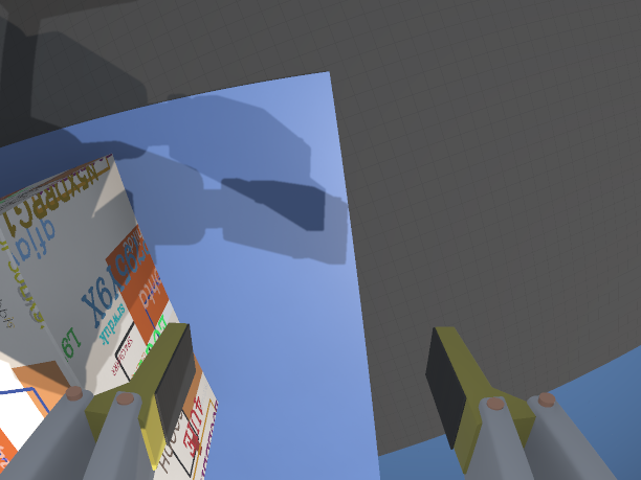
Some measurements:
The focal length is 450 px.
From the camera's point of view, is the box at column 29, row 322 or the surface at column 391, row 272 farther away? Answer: surface at column 391, row 272
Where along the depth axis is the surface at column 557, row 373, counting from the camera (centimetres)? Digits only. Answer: 25.3
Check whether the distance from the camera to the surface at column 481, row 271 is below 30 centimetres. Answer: yes
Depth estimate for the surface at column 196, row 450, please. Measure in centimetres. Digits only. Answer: 19.3
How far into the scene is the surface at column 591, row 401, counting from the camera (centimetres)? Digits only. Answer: 127.9
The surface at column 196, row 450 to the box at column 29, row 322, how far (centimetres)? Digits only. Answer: 11.2
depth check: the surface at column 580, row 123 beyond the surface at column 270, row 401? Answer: no
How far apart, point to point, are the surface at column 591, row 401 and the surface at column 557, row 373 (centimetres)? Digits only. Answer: 136.3
